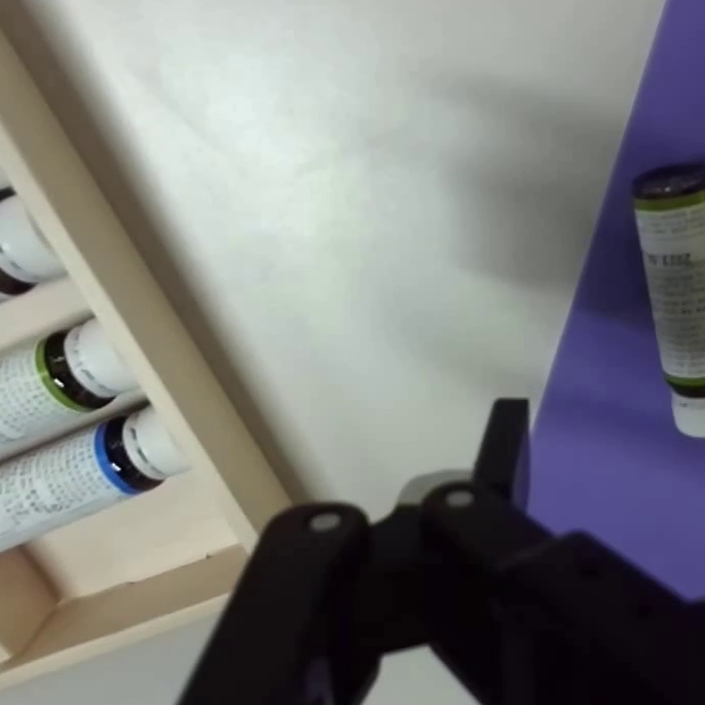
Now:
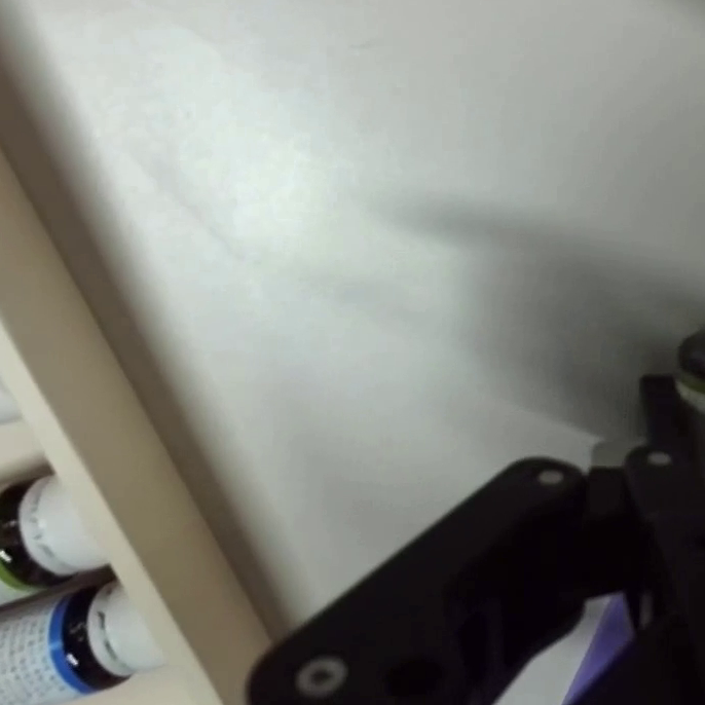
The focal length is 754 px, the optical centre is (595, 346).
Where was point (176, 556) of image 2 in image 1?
[187, 384]
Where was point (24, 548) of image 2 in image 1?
[71, 374]
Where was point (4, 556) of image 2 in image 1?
[58, 382]
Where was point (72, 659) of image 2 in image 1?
[115, 466]
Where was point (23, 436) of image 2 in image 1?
[61, 293]
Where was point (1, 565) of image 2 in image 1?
[56, 389]
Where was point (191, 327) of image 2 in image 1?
[183, 204]
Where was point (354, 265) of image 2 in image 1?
[305, 146]
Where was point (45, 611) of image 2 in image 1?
[90, 432]
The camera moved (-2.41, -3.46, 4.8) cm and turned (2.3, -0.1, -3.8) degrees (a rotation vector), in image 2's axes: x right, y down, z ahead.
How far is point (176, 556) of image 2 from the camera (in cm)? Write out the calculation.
Match in image 1: (187, 384)
Lens distortion: small
With the camera's turn undone = (187, 384) rotated by (-2.3, 0.1, 3.8) degrees = (185, 387)
Disparity in y = 387 - 556 = -169 px
Pixels from centre = 387 - 346 = 41 px
Depth = (focal length * move down - pixels from centre * move ahead) / disparity = (754 * (-3.46) - 41 * 4.8) / (-169) = (-2608.84 - 196.8) / (-169) = -2805.64 / (-169) = 16.6 cm
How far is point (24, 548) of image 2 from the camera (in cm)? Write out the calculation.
Match in image 1: (71, 374)
Lens distortion: small
With the camera's turn undone = (71, 374) rotated by (-2.3, 0.1, 3.8) degrees = (71, 370)
Disparity in y = 370 - 548 = -178 px
Pixels from centre = 370 - 346 = 24 px
Depth = (focal length * move down - pixels from centre * move ahead) / disparity = (754 * (-3.46) - 24 * 4.8) / (-178) = (-2608.84 - 115.2) / (-178) = -2724.04 / (-178) = 15.3 cm
